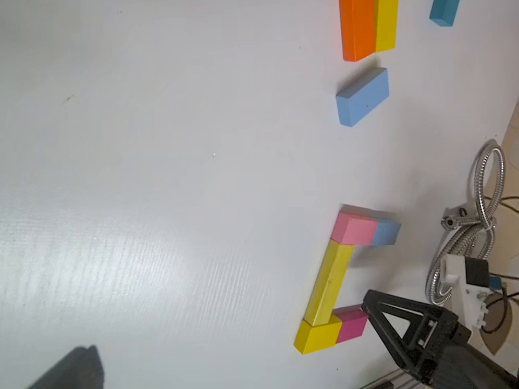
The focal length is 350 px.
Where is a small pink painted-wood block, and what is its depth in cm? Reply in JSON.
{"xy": [356, 227], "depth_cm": 37.2}
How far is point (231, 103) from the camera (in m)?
0.246
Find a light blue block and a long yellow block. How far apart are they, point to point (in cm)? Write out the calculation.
Light blue block: at (366, 92), depth ~ 32.1 cm
Long yellow block: at (338, 253), depth ~ 36.7 cm
Offset in the image plane ~ 15.0 cm
Depth offset = 36.7 - 32.1 = 4.6 cm
Total distance = sqrt(offset in the image plane**2 + depth offset**2) = sqrt(15.0**2 + 4.6**2) = 15.7 cm
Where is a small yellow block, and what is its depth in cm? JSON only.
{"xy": [318, 337], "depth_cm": 38.3}
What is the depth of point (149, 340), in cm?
25.6
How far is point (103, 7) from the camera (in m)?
0.181
